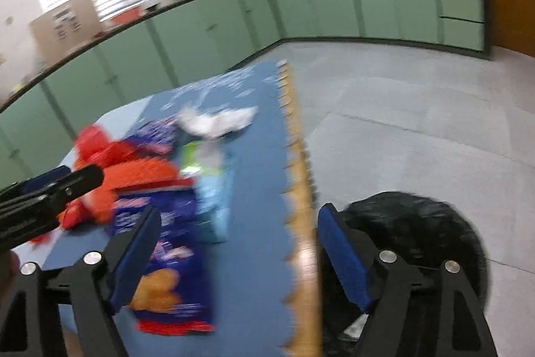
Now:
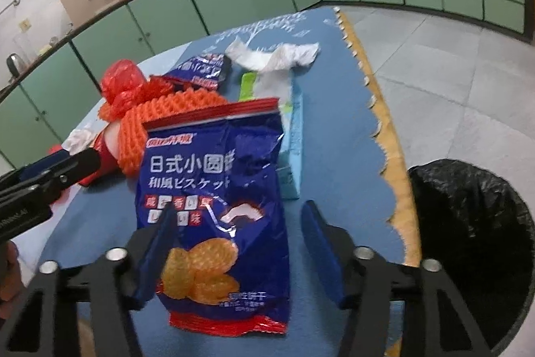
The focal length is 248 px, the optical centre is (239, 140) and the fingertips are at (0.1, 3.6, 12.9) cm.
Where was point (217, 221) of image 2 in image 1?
[164, 257]
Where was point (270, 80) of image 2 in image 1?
[209, 147]
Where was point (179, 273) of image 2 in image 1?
[140, 291]
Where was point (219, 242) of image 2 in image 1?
[167, 270]
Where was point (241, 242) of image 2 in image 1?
[181, 271]
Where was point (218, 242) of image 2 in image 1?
[166, 270]
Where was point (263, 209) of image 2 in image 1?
[192, 250]
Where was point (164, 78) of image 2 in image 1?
[127, 142]
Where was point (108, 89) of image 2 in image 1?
[83, 150]
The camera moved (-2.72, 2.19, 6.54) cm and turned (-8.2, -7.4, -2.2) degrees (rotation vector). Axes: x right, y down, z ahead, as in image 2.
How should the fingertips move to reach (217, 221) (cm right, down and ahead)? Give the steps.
In image 1: (164, 257)
Lens distortion: too large to triangulate
Depth ≈ 12.0 cm
Right of the camera ≈ -1.1 cm
Down from the camera ≈ 4.1 cm
Offset = (right, down, depth) − fingertips = (-1.1, 4.1, 12.0) − (0.1, 3.6, 12.9) = (-1.2, 0.5, -0.9) cm
If I closed now, would that point be between the fingertips? yes
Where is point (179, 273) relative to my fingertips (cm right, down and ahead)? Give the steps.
In image 1: (140, 291)
Lens distortion: too large to triangulate
Depth ≈ 11.0 cm
Right of the camera ≈ -3.1 cm
Down from the camera ≈ 6.7 cm
Offset = (right, down, depth) − fingertips = (-3.1, 6.7, 11.0) − (0.1, 3.6, 12.9) = (-3.2, 3.1, -1.9) cm
If I closed now, would that point be between the fingertips? no
